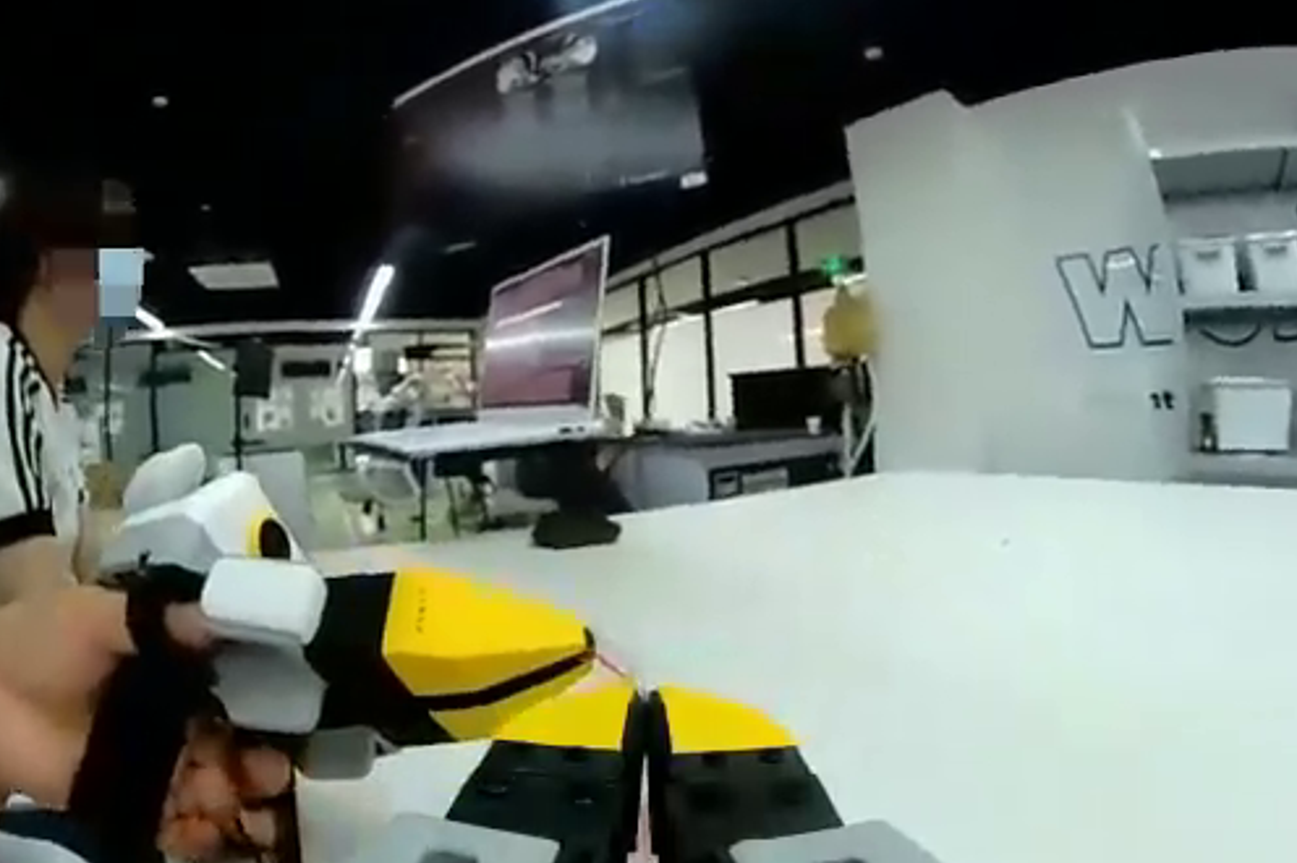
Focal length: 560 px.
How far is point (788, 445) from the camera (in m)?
2.614
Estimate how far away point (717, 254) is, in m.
4.550
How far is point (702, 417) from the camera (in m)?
4.804
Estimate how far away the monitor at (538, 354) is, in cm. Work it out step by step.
Actual size ≈ 21.8 cm
Endpoints: (534, 406), (547, 262)
Apparent size = √((547 − 534)² + (406 − 262)²) = 145 px
Distance from the camera = focal length × actual size / apparent size = 560 × 21.8 / 145 = 84.2 cm
